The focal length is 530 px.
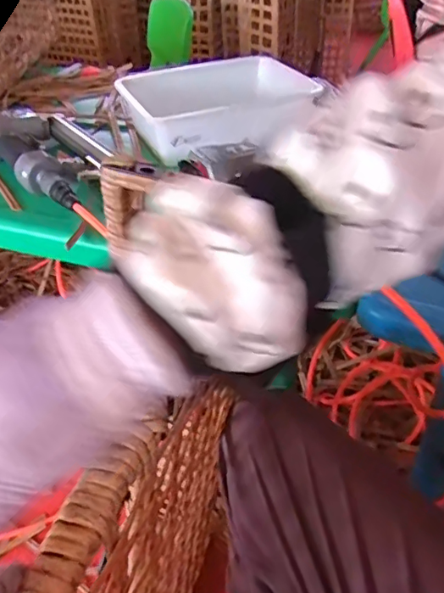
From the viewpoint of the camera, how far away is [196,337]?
174mm

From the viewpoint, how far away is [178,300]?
0.550 feet

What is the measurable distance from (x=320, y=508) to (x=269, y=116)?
0.550 m

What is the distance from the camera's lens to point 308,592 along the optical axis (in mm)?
435

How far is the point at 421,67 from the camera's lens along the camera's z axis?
113.0 cm

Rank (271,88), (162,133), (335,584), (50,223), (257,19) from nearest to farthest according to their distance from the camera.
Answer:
(335,584) < (50,223) < (162,133) < (271,88) < (257,19)

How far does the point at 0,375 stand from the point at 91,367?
28 mm

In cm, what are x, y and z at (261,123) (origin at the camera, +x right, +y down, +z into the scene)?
(5.9, -25.8, 78.5)

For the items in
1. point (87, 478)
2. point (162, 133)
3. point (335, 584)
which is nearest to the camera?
point (87, 478)

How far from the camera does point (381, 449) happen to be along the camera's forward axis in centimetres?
89.5

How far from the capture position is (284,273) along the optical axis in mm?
184

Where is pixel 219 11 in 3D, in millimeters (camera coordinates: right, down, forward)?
(-8, -968, 1785)

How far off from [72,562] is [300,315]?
0.125 meters

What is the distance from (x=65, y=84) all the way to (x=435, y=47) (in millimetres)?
750

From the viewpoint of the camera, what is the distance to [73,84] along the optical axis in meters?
1.034

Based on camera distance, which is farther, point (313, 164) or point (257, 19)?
point (257, 19)

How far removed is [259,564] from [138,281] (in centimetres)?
38.7

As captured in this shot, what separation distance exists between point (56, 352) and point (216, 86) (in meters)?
0.781

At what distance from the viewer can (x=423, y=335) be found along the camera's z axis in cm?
46.9

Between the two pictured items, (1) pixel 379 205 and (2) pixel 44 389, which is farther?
(1) pixel 379 205

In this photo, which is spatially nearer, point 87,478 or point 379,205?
point 379,205

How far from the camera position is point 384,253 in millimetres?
211

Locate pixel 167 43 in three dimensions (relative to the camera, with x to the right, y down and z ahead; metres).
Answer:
(-0.159, -0.733, 1.522)
